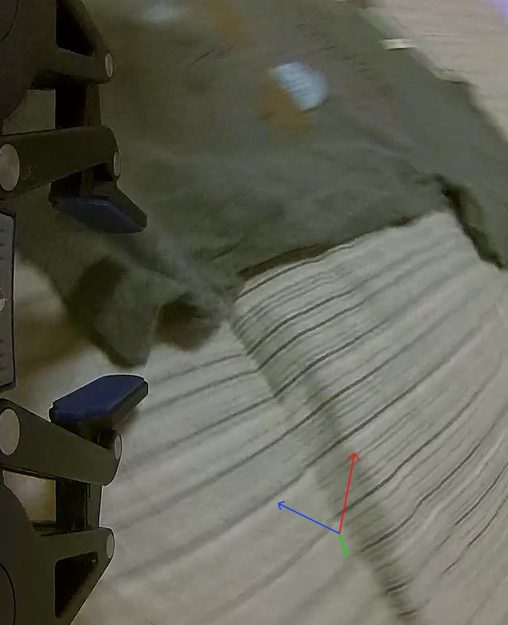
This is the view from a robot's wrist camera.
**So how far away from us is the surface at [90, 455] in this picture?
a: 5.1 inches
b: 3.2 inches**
b

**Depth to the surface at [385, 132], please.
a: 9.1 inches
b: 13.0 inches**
b

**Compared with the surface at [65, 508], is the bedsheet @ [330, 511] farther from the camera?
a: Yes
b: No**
a

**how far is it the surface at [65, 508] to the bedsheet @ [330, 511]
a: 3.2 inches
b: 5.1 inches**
b

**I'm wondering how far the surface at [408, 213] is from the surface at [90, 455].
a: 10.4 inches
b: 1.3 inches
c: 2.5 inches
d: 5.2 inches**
a

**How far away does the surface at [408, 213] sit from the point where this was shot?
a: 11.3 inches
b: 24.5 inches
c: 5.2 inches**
a

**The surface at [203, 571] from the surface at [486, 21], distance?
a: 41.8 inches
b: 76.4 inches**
a

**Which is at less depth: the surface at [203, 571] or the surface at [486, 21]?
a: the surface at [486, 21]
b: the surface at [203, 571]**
b

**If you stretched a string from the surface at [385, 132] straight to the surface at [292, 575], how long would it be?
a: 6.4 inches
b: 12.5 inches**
b

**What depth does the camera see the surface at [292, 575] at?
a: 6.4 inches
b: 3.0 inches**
a

